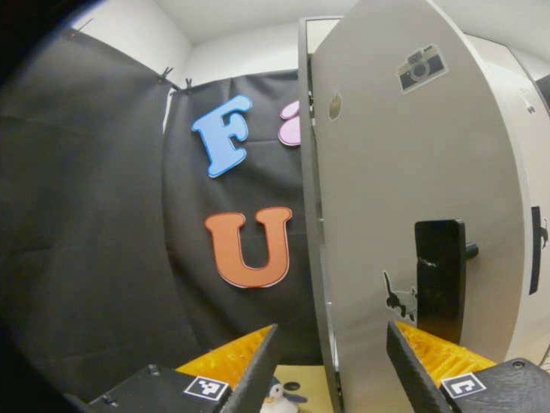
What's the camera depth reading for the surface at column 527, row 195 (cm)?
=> 6.8
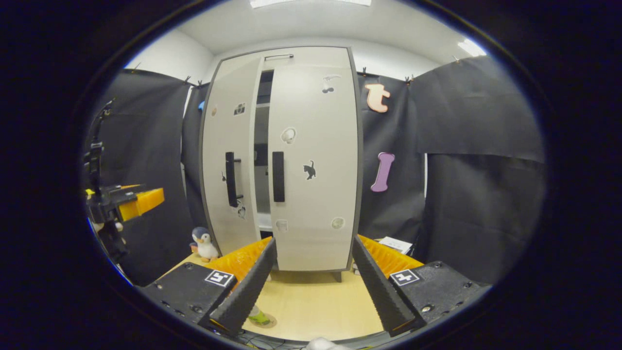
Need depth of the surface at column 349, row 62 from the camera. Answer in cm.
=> 38.8
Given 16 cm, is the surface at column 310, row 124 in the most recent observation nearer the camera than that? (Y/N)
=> N
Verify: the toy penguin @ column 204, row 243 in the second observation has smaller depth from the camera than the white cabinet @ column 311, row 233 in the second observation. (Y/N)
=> N
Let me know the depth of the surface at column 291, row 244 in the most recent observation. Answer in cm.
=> 45.0
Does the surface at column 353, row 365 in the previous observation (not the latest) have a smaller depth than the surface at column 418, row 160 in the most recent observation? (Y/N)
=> Y
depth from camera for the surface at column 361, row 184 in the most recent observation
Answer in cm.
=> 44.3
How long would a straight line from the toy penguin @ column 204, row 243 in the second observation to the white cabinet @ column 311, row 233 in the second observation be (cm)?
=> 51.7
